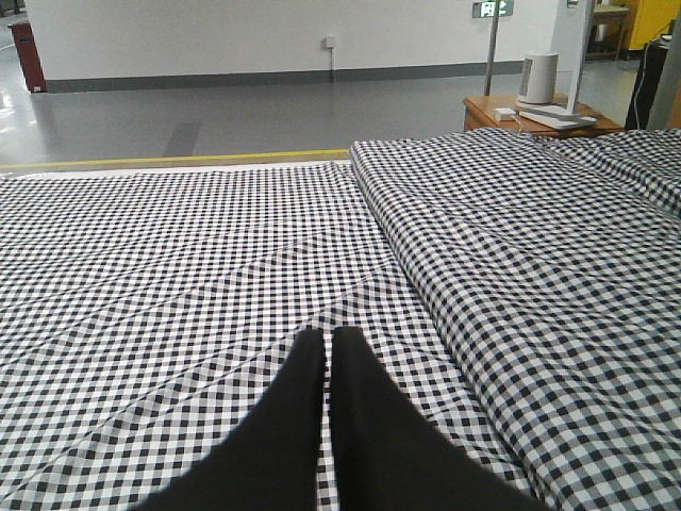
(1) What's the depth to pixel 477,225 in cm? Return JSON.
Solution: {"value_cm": 98.7}
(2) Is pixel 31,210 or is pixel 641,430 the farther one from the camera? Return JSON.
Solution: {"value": "pixel 31,210"}
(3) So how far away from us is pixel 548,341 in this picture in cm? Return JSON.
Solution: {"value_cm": 67.2}
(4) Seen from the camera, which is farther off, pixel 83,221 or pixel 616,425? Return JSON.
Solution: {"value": "pixel 83,221"}
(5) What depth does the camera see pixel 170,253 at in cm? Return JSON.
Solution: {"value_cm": 107.6}
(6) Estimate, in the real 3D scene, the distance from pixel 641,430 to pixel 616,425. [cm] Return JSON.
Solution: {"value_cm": 2.3}
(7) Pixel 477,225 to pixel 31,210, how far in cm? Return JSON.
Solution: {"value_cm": 104.7}
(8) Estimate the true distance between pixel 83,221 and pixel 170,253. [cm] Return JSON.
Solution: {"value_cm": 29.1}
